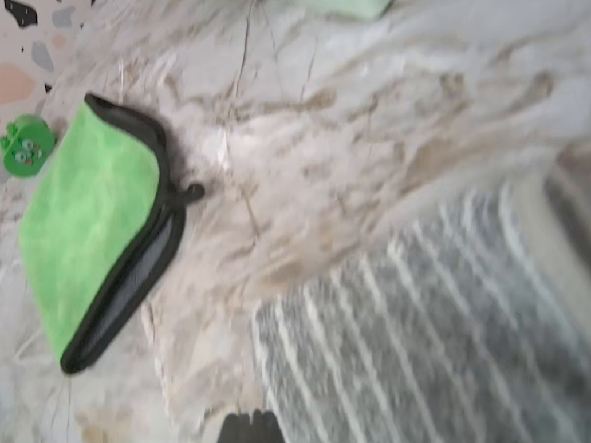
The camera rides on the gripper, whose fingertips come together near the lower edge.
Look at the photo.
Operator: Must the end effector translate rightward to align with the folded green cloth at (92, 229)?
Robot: No
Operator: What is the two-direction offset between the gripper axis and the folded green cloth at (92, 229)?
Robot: Left 5 inches and down 2 inches
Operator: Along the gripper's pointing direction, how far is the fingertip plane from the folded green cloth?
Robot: 8 inches
